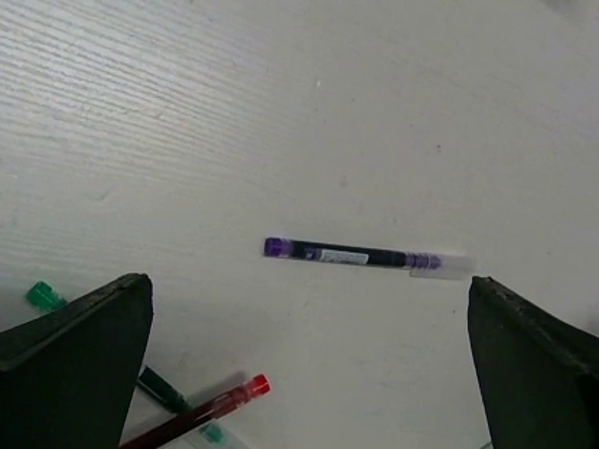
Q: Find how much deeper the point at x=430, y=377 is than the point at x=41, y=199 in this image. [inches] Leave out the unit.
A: 4.4
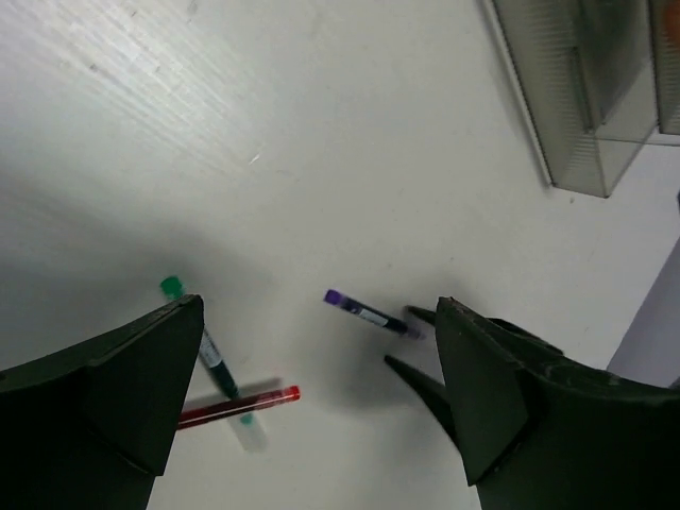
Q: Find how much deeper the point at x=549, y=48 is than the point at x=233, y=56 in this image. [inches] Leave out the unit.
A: 3.3
